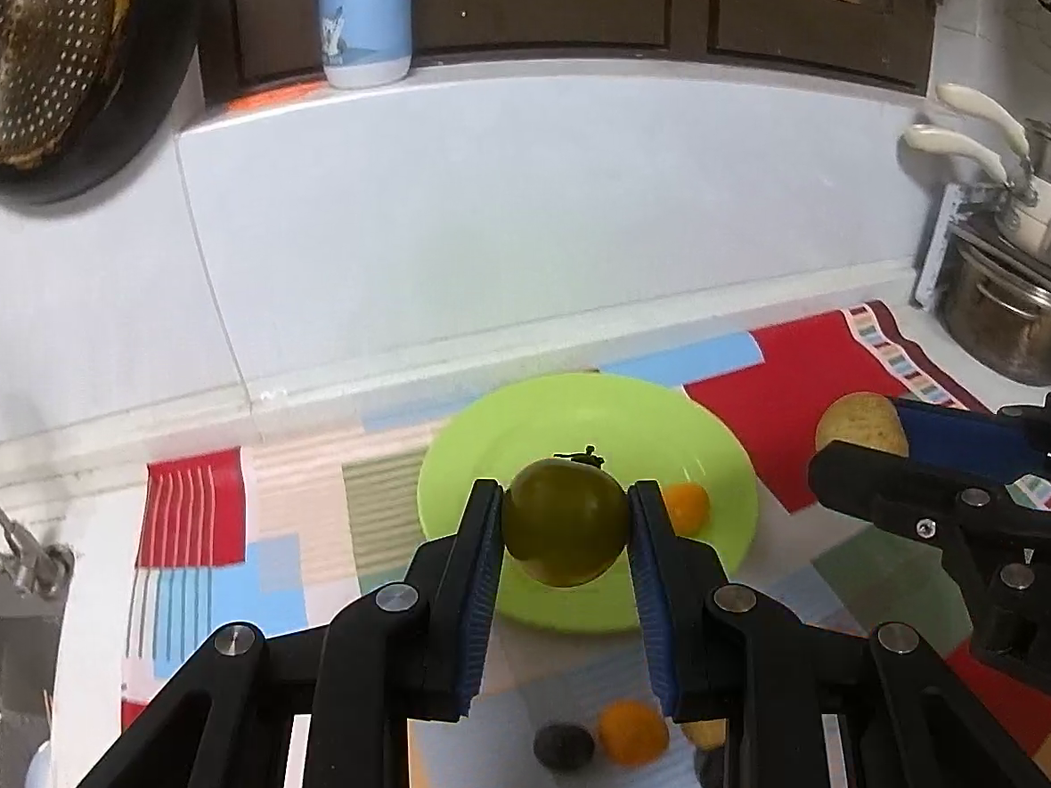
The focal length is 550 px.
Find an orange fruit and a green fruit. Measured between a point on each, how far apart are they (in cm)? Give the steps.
Orange fruit: pixel (632, 735), depth ≈ 20.1 cm
Green fruit: pixel (563, 509), depth ≈ 10.6 cm
Gap in the image plane ≈ 14.2 cm
Depth gap = 20.1 - 10.6 = 9.5 cm
Total distance = √(gap in the image plane² + depth gap²) = √(14.2² + 9.5²) = 17.1 cm
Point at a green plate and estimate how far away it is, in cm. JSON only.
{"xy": [647, 429], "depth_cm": 39.3}
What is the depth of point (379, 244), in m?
0.340
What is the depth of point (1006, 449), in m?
0.110
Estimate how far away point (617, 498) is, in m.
0.113
